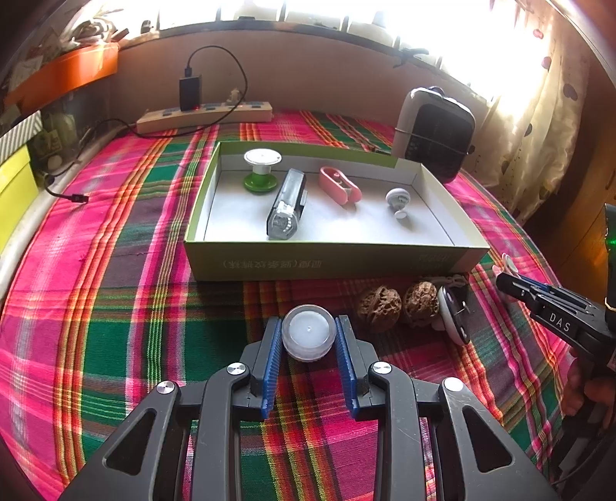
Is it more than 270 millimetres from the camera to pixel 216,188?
no
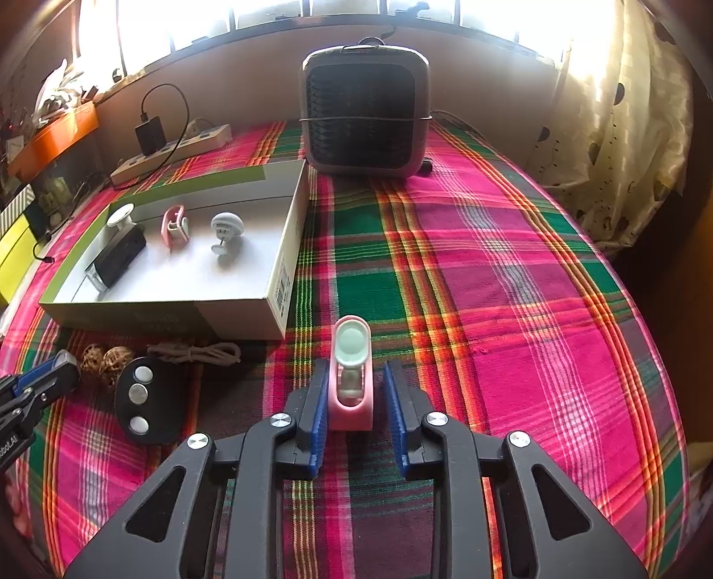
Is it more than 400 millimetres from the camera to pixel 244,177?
no
